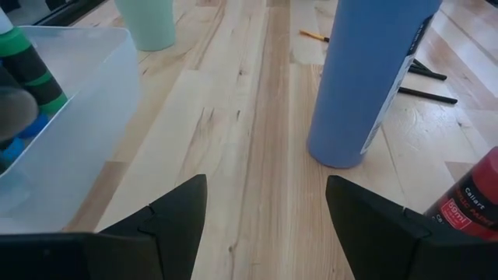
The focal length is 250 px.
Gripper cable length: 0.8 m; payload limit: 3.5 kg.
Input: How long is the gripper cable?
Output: The gripper cable is 0.8 m long.
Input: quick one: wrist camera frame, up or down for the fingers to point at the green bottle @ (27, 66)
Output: Up
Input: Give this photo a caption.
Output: A robot gripper over a wooden tabletop with colorful containers.
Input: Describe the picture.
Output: A black two-jaw gripper is above a wooden table with a blue cylindrical container, a red container, a pale green cup-like object and a whitish bin holding items.
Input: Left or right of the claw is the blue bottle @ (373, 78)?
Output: Right
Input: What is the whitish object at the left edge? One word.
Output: Bin
